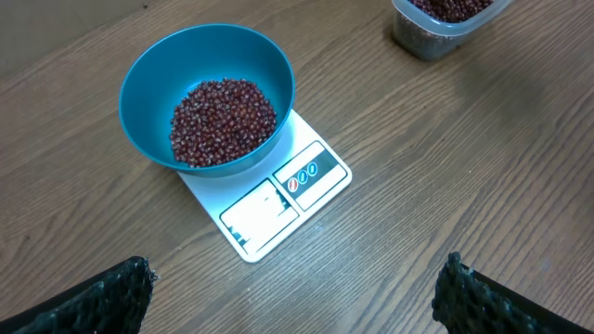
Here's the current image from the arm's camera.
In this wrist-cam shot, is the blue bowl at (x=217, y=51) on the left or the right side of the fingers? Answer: Left.
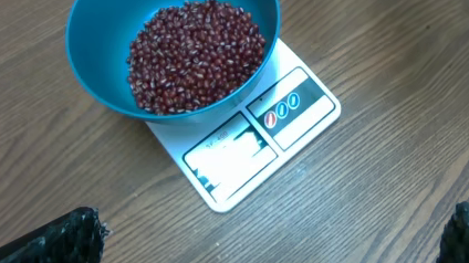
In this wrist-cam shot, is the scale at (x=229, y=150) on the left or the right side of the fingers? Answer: Left.
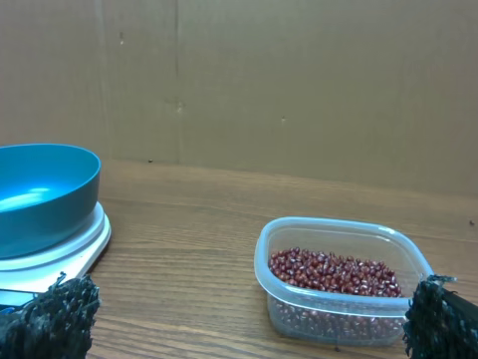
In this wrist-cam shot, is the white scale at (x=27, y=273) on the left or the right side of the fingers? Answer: Left.
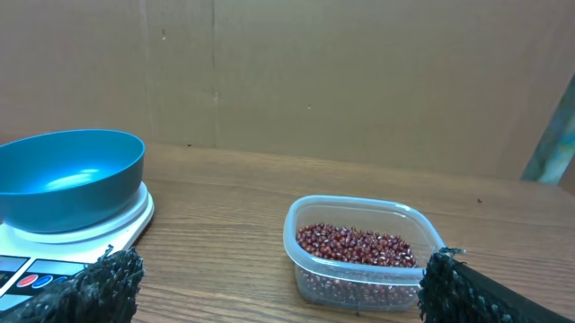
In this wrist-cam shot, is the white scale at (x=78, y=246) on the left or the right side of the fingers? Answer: Left.
